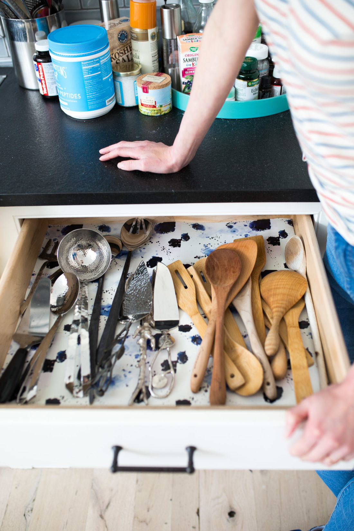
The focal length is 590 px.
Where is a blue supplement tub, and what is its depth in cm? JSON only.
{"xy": [83, 70], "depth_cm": 104.5}
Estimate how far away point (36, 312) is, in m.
0.992
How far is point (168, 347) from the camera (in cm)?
95.3
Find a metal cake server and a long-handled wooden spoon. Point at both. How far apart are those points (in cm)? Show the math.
Metal cake server: pixel (164, 325), depth ≈ 98.2 cm
Long-handled wooden spoon: pixel (220, 291), depth ≈ 98.9 cm
Difference in the image plane ≈ 11.0 cm
Depth difference = 98.9 - 98.2 = 0.7 cm
Straight-line distance = √(difference in the image plane² + depth difference²) = √(11.0² + 0.7²) = 11.0 cm
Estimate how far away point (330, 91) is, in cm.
70.2
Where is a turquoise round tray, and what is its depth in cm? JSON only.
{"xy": [240, 107], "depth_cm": 111.8}
